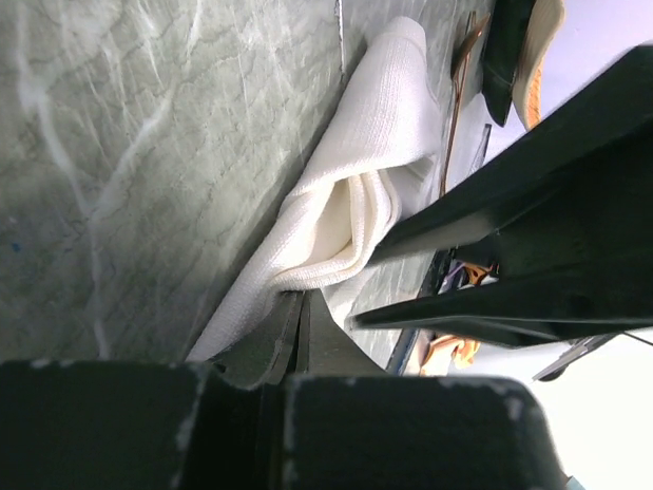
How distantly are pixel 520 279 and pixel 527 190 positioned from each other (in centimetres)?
2.9

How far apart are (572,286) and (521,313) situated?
1.7 centimetres

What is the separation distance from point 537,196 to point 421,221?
0.130ft

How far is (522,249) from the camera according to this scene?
161mm

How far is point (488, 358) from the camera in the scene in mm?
1311

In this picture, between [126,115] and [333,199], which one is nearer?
[126,115]

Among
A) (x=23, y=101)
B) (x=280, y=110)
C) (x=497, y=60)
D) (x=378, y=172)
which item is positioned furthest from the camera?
(x=497, y=60)

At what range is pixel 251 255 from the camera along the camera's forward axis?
0.428 ft

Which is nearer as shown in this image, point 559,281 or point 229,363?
point 229,363

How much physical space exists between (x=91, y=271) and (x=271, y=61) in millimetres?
72

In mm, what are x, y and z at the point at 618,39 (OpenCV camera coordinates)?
(443, -311, 626)

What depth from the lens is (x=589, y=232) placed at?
137 millimetres

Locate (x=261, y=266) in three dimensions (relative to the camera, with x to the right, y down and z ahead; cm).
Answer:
(-2.0, 0.7, 12.6)

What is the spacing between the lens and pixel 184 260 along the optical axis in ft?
0.335

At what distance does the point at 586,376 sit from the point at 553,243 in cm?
129.1

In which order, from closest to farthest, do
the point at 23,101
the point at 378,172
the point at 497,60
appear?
1. the point at 23,101
2. the point at 378,172
3. the point at 497,60

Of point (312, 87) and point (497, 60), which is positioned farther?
point (497, 60)

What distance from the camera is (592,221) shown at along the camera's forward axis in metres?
0.136

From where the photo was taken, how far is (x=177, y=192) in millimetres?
94

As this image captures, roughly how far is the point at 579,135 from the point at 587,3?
66.6 cm

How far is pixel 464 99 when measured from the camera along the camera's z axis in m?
0.433

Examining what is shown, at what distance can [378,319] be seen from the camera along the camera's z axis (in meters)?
0.158

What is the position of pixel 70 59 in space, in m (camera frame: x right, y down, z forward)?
(-0.041, -0.029, 0.064)
